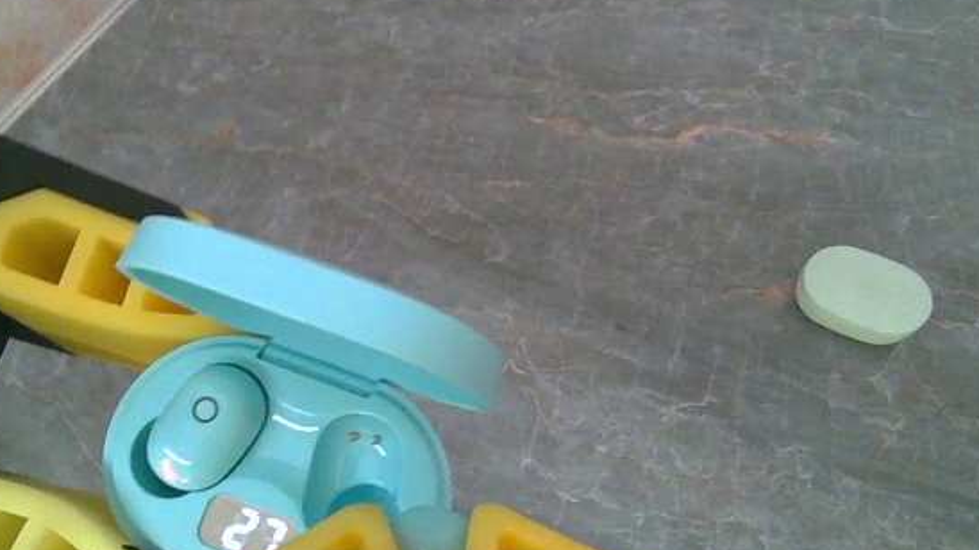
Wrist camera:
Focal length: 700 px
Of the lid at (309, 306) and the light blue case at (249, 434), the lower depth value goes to the lid.
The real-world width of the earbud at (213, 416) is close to 14 millimeters.
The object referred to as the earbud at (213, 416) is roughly 21 millimeters long.
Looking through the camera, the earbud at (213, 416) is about 112 millimeters away.
